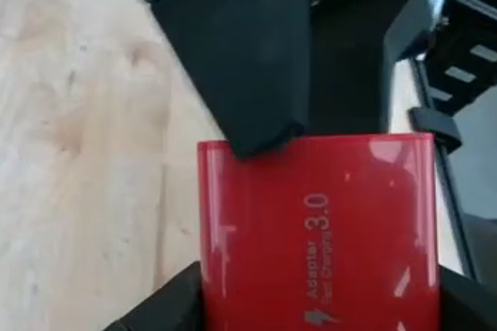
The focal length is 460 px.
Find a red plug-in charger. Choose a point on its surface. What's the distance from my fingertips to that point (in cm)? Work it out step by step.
Where the fingertips would meet: pixel (310, 276), depth ≈ 11.0 cm
Red plug-in charger: pixel (319, 210), depth ≈ 8.4 cm
Forward = object depth - fingertip depth = 8.4 - 11.0 = -2.6 cm
Right of the fingertips ≈ -0.1 cm
Down from the fingertips ≈ -1.6 cm
Straight-line distance = sqrt(forward^2 + right^2 + down^2) = sqrt((-2.6)^2 + (-0.1)^2 + (-1.6)^2) = 3.1 cm
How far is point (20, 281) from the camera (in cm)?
21.2
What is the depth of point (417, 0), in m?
0.144
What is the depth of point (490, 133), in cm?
163.5
